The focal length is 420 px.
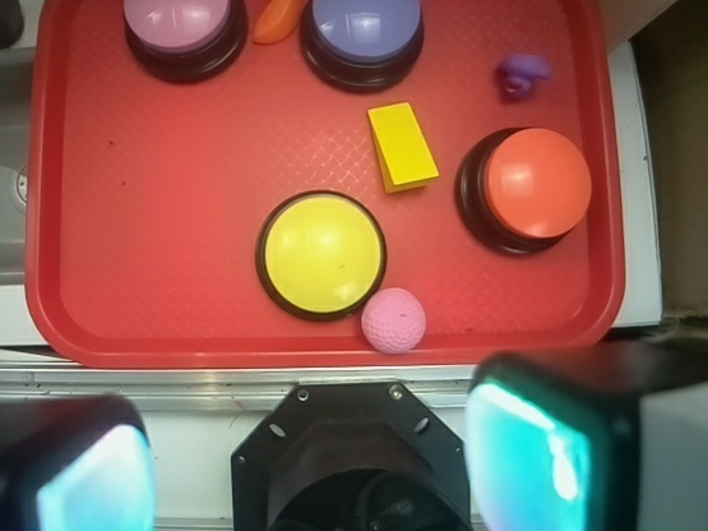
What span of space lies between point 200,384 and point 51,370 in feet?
0.357

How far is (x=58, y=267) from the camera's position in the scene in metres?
0.270

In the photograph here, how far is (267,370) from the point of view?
0.280m

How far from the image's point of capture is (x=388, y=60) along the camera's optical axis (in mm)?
278

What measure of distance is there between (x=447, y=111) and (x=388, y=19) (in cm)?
7.4

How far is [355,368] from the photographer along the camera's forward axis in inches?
11.06

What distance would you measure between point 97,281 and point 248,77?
0.178 meters

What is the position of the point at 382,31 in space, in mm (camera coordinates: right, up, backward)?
(19, 151, -269)

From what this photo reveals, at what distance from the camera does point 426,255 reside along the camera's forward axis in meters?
0.296

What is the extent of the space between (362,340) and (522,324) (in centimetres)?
11.3

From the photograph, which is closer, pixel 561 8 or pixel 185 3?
pixel 185 3

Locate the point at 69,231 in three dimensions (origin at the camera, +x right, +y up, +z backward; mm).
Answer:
(-198, 24, -272)

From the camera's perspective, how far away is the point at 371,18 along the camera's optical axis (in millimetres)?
268

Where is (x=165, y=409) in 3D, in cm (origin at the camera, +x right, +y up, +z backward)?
(-12.8, -9.8, -27.2)

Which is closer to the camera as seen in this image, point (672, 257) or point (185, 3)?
point (185, 3)

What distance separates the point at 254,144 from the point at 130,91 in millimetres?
99

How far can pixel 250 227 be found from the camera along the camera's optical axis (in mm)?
285

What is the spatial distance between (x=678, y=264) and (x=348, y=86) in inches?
10.71

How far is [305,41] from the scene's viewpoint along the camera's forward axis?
282 mm

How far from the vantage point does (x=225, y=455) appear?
10.83 inches
